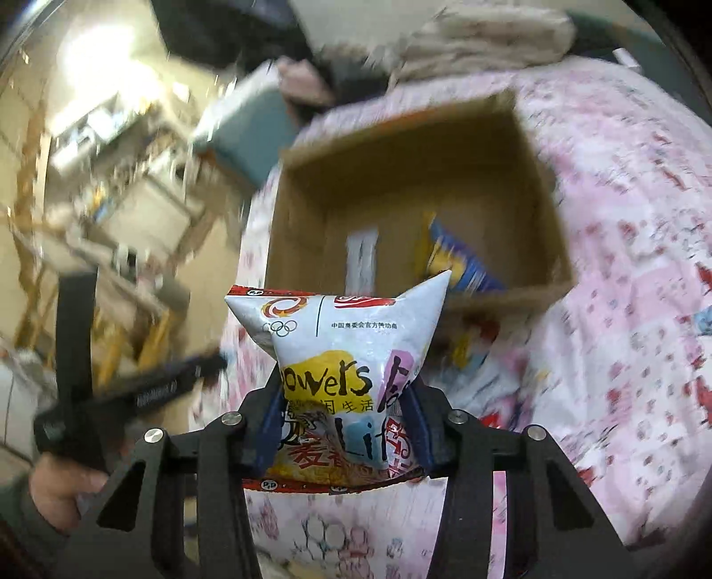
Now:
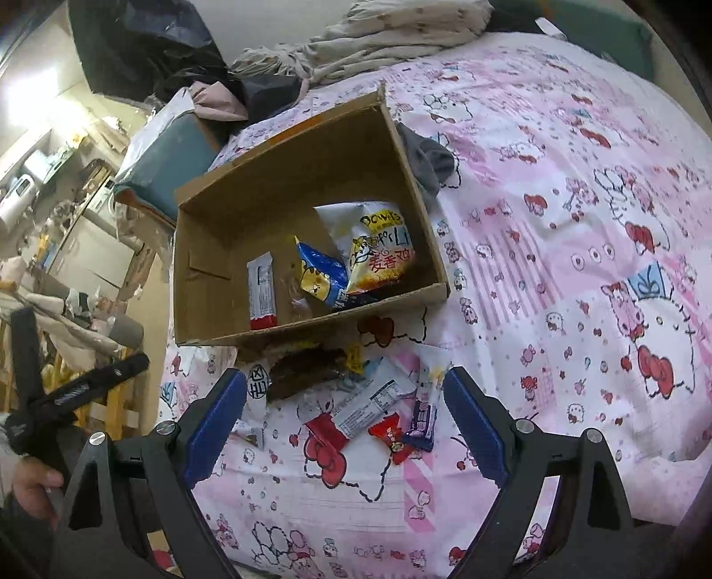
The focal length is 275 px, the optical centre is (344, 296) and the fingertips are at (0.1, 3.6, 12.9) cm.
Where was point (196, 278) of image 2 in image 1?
[293, 239]
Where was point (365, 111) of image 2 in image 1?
[494, 112]
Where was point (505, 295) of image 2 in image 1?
[600, 312]
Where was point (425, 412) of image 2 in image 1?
[527, 413]
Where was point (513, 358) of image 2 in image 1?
[603, 371]
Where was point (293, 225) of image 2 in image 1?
[399, 209]
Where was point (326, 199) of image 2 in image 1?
[437, 190]
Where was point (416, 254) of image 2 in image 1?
[531, 255]
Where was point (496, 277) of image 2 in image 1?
[592, 293]
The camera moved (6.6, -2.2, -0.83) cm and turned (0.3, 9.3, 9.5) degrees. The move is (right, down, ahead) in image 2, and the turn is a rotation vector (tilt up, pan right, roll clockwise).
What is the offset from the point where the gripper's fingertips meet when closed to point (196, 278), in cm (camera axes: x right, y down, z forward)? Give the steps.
Match in image 1: (293, 239)
Lens distortion: too large to triangulate
Estimated depth ≈ 31.1 cm
Right of the camera ≈ -18.7 cm
Down from the camera ≈ -2.3 cm
From the fingertips = (right, down, depth) − fingertips = (-18.7, -2.3, 31.1) − (0.1, 3.6, 12.9) = (-18.8, -5.9, 18.2) cm
Between the fingers? no
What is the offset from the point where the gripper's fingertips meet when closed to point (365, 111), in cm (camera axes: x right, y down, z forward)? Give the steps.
Match in image 1: (494, 112)
Lens distortion: too large to triangulate
Estimated depth ≈ 21.4 cm
Right of the camera ≈ 1.9 cm
Down from the camera ≈ -17.3 cm
From the fingertips = (right, down, depth) − fingertips = (1.9, -17.3, 21.4) − (0.1, 3.6, 12.9) = (1.8, -20.9, 8.5) cm
Between the fingers? no
